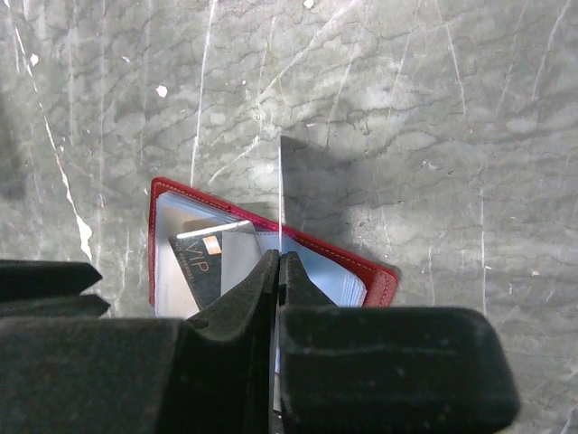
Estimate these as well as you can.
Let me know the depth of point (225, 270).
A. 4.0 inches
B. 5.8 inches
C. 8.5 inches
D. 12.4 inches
C
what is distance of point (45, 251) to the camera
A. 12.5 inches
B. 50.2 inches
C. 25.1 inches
A
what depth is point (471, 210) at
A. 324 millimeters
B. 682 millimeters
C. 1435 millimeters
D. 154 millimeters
D
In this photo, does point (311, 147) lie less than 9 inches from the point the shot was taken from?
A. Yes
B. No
A
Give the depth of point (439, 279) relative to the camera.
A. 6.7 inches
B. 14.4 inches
A
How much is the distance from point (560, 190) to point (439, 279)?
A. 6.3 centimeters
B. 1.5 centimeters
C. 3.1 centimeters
A
